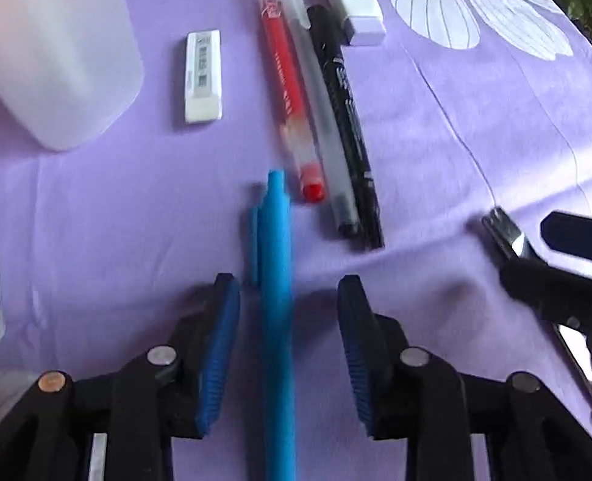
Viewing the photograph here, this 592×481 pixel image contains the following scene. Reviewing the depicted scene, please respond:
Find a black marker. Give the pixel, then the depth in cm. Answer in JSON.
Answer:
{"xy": [347, 122], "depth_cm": 15.2}

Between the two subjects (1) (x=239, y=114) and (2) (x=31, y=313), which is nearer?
(2) (x=31, y=313)

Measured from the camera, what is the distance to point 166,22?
0.174 meters

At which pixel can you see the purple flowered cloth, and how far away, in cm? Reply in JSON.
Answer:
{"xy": [77, 206], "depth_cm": 13.6}

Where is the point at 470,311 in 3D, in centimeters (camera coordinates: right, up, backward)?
(6.9, -3.0, -13.7)

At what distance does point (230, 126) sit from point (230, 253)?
0.057 metres

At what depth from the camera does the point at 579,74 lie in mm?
197

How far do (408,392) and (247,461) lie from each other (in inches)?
2.73

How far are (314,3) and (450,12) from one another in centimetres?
9.5

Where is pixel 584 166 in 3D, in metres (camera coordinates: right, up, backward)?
(0.167, 0.036, -0.166)

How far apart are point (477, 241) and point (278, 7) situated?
159 mm

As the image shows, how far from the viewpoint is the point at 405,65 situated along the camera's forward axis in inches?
6.95

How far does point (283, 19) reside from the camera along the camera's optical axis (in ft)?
0.580

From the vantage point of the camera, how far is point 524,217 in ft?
0.500

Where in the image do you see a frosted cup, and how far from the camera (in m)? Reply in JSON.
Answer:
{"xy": [47, 24], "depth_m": 0.088}

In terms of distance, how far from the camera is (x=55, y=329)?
119mm

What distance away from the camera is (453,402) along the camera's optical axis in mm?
67

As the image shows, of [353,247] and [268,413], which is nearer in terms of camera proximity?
[268,413]

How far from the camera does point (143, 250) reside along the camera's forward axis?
13.4 centimetres

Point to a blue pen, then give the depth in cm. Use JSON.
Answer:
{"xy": [277, 342], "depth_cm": 12.3}

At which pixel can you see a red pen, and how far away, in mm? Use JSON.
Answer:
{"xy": [287, 86], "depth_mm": 158}
